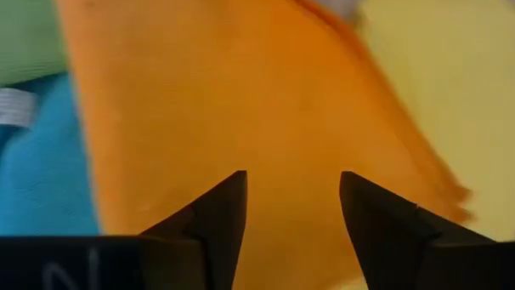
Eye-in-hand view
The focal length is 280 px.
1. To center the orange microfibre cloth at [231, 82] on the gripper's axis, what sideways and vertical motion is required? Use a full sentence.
The sideways and vertical offset from the gripper's axis to the orange microfibre cloth at [231, 82] is 3.7 cm left and 3.0 cm up.
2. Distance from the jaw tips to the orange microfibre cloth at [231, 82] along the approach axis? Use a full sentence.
Moving straight along its axis, the tool tip reaches the level of the orange microfibre cloth after 7.6 cm.
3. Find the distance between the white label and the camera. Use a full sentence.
The camera sees the white label at a depth of 15.2 cm.
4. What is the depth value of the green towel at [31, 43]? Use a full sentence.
Relative to the camera, the green towel sits at a depth of 15.5 cm.
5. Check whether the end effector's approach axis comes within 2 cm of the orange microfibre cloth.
Nope.
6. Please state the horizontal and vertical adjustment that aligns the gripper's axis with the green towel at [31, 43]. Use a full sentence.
To line the gripper up with the green towel at [31, 43] in its own frame, it should move 14.9 cm left and 5.4 cm up.
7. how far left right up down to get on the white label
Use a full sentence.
The planar move that aligns the end effector with the white label is 15.3 cm left and 2.4 cm up.
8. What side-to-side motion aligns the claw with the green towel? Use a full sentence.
The arm's lateral step to align the jaws with the green towel is 14.9 cm left.
